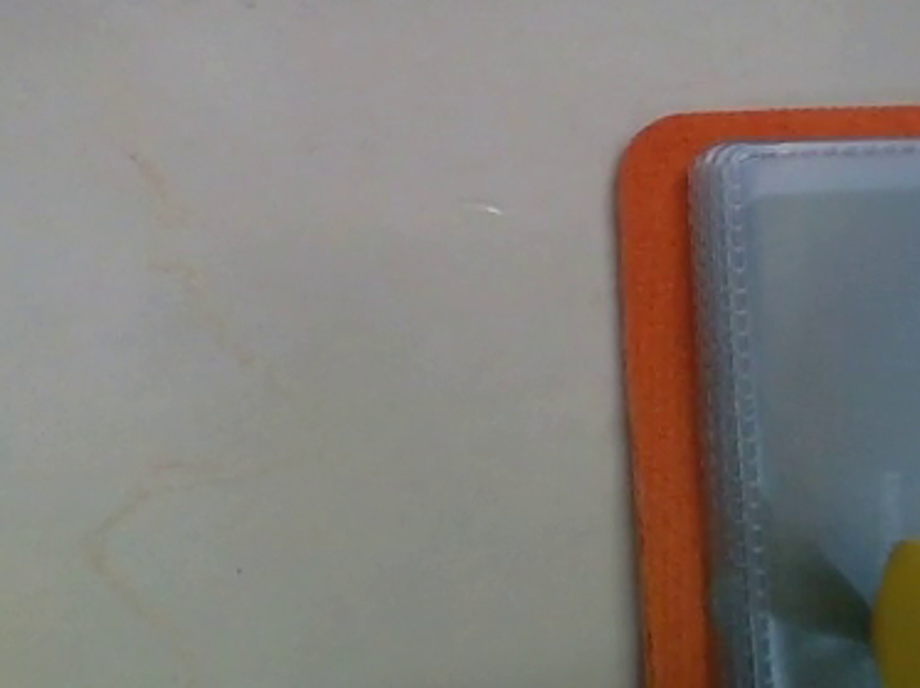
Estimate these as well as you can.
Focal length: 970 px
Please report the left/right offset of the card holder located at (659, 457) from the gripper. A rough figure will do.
right by 3 cm

